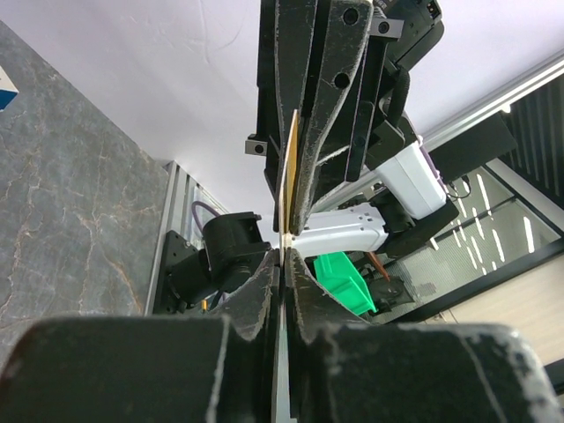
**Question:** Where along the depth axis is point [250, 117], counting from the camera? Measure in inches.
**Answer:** Roughly 26.7 in from the viewpoint.

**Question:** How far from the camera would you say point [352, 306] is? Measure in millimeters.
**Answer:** The camera is 860 mm from point [352, 306].

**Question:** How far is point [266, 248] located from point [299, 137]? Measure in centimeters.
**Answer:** 28.6 cm or so.

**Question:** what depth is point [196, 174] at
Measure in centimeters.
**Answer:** Estimated at 74.2 cm.

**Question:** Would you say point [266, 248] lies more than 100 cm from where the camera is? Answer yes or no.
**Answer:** no

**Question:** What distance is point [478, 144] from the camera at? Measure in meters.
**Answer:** 0.894 m or so.

